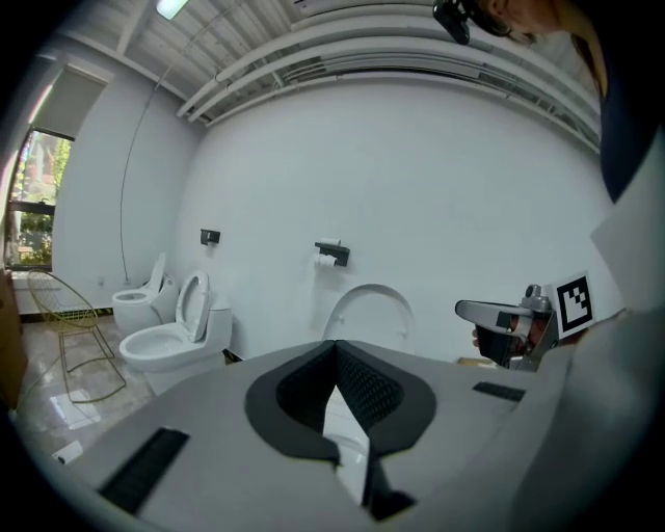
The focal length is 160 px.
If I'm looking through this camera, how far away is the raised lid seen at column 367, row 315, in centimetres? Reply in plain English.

The camera sees the raised lid seen at column 367, row 315 at a depth of 60.4cm.

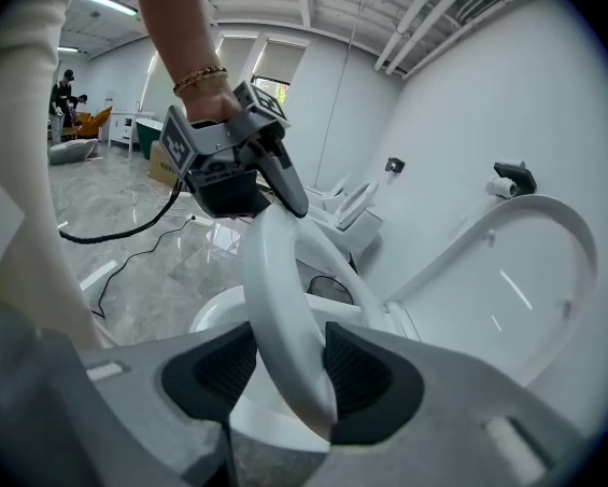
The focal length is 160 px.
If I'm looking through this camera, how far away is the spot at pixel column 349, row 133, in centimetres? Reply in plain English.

The camera sees the spot at pixel column 349, row 133 at a depth of 210.8cm.

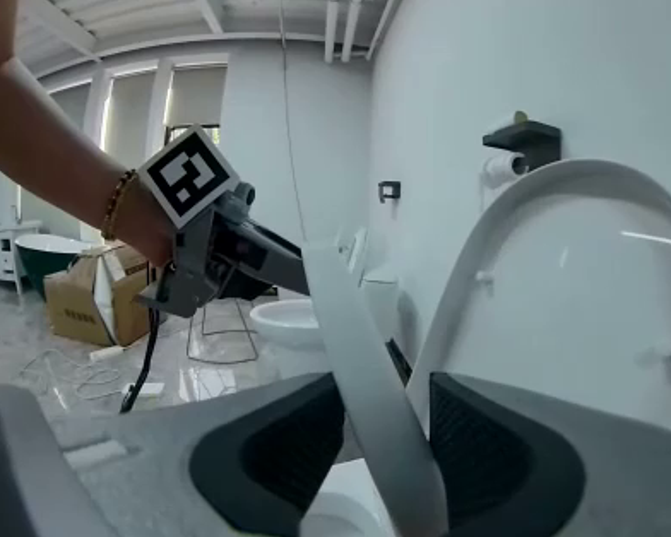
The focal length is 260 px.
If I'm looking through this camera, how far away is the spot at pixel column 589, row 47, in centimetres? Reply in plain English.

The camera sees the spot at pixel column 589, row 47 at a depth of 23.6cm.

